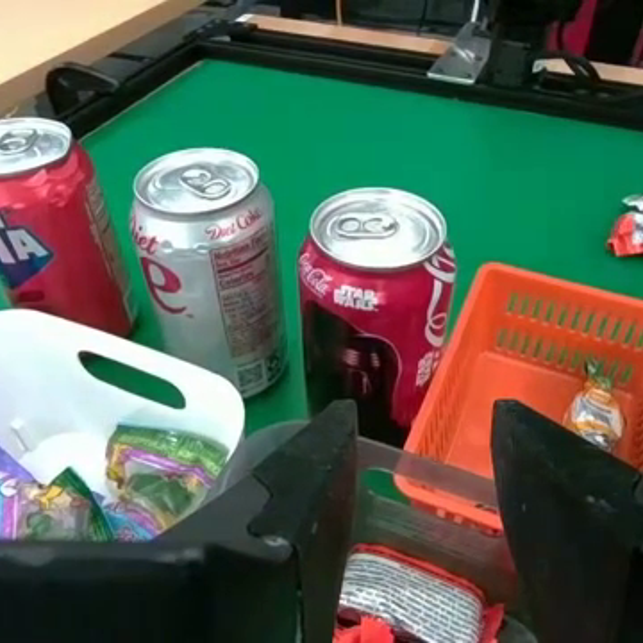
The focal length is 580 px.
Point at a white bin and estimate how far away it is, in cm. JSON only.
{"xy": [2, 375], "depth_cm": 26.0}
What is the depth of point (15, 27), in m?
0.681
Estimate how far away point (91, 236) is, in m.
0.295
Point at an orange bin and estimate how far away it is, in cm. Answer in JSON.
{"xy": [543, 322], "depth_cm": 32.3}
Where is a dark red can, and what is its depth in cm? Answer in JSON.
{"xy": [375, 256], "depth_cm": 21.8}
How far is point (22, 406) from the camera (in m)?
0.273
